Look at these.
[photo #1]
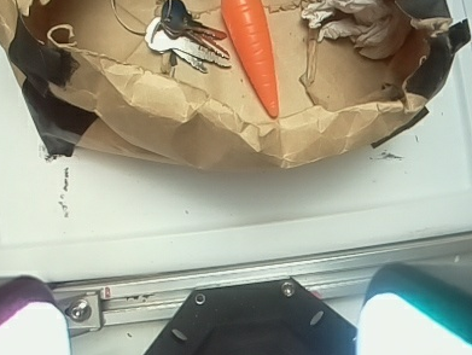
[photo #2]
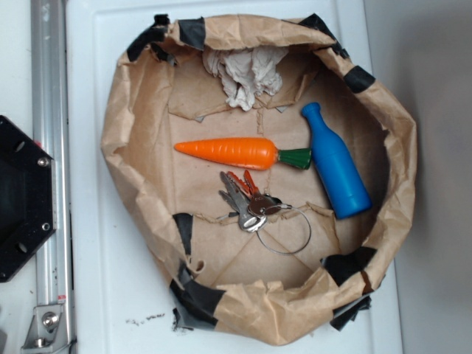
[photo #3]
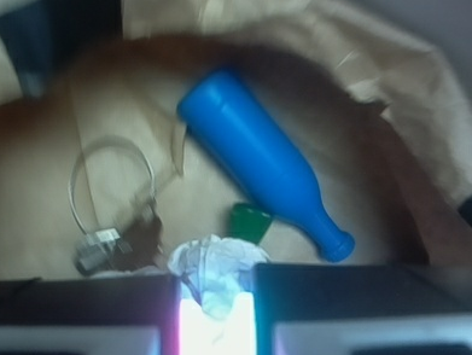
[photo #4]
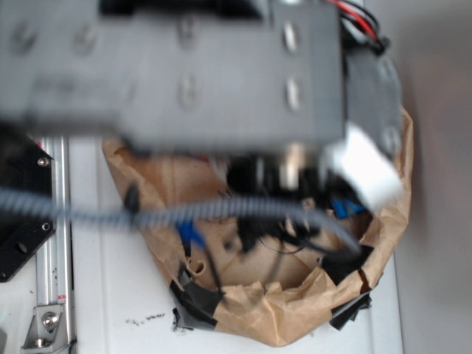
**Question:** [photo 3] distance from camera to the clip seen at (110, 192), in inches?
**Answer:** 8.1 in

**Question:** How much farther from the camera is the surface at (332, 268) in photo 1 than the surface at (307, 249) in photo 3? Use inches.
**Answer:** 3.1 in

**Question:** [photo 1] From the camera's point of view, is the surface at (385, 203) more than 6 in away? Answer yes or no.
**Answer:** Yes

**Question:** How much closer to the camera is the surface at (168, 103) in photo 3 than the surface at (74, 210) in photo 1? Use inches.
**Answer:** 3.2 in

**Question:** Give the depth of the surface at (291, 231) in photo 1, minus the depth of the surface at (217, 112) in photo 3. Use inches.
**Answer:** 4.1 in

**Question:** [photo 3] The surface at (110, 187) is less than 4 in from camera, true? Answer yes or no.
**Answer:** No

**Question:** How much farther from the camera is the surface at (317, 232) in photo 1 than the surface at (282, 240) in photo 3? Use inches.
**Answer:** 3.1 in

